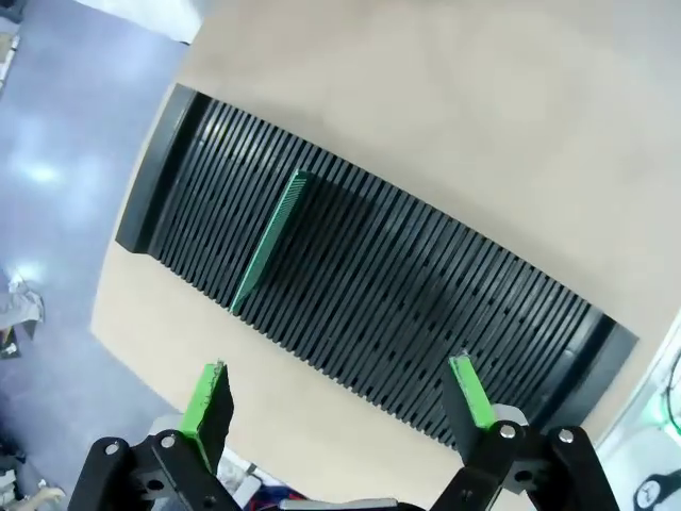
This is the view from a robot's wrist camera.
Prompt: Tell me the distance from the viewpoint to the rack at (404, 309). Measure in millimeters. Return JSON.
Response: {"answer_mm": 319}

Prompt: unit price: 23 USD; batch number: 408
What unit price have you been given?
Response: 23 USD

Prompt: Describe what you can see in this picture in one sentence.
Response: A black slotted rack with a thin green board standing in one of its slots lies on a beige surface, with two black gripper fingers with bright green pads at the bottom of the view.

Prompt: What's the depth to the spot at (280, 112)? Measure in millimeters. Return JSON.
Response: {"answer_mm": 354}

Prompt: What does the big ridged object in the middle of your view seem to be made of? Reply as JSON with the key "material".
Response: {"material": "plastic"}

